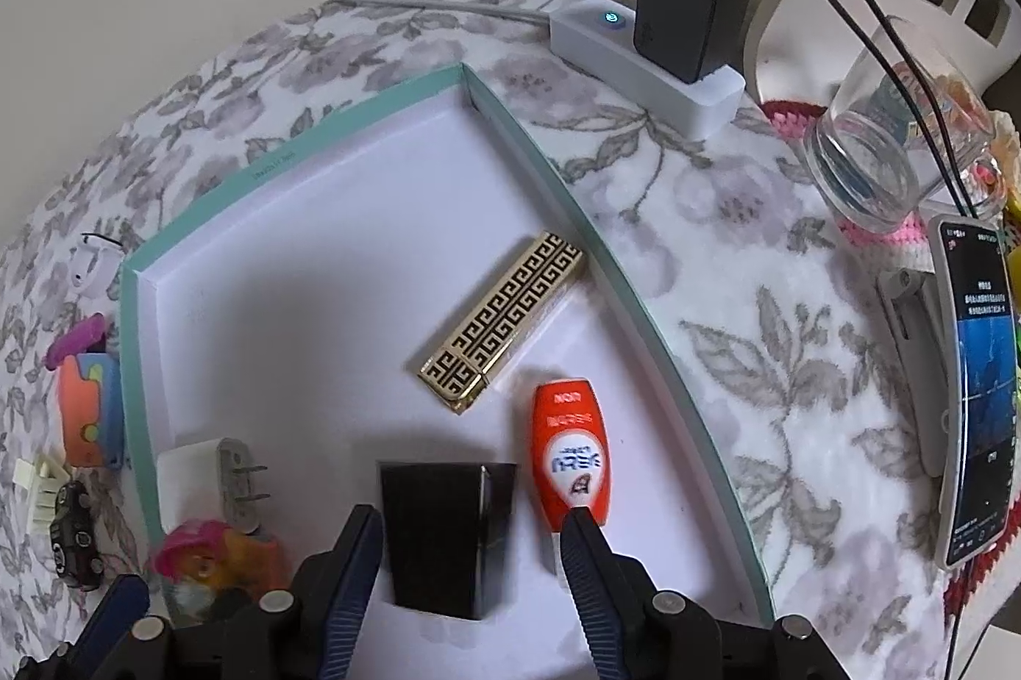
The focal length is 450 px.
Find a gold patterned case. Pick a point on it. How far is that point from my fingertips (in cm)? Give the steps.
Where the fingertips would meet: at (469, 521), depth ≈ 12.9 cm
Gold patterned case: at (502, 319), depth ≈ 16.7 cm
Ahead = object depth - fingertip depth = 16.7 - 12.9 = 3.8 cm
Right of the fingertips ≈ 1.2 cm
Down from the fingertips ≈ -6.5 cm
Distance = √(ahead² + right² + down²) = √(3.8² + 1.2² + (-6.5)²) = 7.6 cm
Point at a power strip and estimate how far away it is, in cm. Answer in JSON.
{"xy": [645, 68], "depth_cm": 17.3}
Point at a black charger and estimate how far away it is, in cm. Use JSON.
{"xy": [447, 533], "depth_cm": 13.6}
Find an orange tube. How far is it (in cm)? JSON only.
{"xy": [568, 446], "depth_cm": 14.7}
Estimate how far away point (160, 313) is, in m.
0.226
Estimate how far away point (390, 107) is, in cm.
20.2
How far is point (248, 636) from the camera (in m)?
0.064
